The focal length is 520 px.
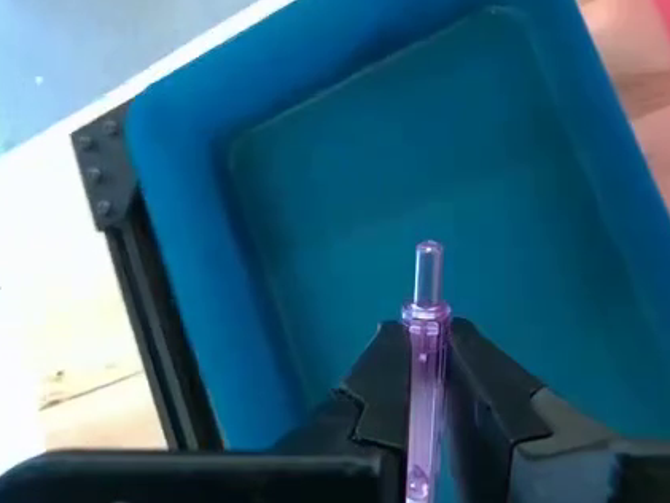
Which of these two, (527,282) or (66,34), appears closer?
(527,282)

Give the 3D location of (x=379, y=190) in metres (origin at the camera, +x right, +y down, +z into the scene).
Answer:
(0.023, -0.031, 0.259)

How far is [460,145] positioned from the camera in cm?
24.3

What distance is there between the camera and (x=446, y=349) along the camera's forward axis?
0.090 m

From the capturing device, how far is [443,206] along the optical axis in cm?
24.7

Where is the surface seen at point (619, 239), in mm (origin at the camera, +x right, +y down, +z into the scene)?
(125, -5, 215)

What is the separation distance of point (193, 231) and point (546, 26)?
0.186 meters

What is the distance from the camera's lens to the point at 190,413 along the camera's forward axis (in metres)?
0.291

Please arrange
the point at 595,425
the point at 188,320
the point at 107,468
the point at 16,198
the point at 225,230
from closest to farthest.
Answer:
the point at 107,468
the point at 595,425
the point at 188,320
the point at 225,230
the point at 16,198

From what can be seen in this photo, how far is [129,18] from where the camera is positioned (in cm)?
107.8

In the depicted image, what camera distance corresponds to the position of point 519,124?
233 millimetres

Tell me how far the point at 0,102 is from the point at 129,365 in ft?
3.770

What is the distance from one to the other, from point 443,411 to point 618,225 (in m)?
0.171

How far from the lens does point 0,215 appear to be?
0.360 metres

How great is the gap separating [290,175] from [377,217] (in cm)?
5.5

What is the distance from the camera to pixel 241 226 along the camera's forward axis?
0.287m

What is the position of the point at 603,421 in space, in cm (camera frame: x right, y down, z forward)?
(11.9, 7.5, 21.7)

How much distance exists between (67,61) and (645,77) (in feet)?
3.940

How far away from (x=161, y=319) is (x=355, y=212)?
127 millimetres

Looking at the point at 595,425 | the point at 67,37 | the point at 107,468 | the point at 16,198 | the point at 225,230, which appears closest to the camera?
the point at 107,468

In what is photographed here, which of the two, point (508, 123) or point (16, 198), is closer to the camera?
point (508, 123)

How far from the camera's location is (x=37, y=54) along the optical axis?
1.173m

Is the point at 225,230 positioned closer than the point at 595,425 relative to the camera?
No
